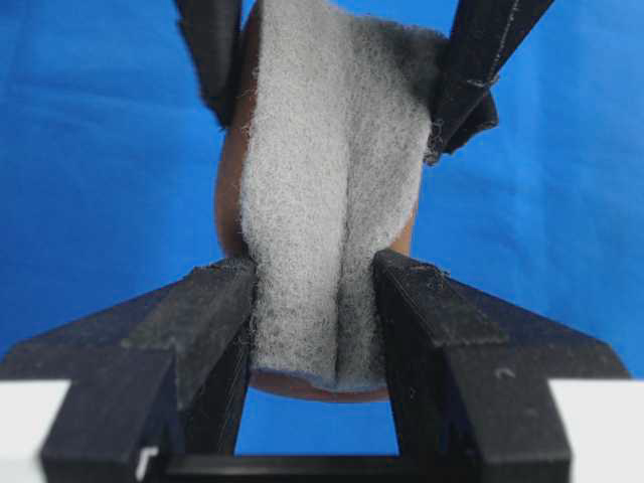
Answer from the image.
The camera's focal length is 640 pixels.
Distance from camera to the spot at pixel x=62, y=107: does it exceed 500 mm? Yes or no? No.
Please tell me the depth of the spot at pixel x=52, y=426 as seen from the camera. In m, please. 0.07 m.
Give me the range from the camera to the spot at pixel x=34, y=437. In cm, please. 7 cm.
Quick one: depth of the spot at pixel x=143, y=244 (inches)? 11 in.
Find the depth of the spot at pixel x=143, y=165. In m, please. 0.30 m.
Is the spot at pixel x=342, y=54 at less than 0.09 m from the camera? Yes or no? No.
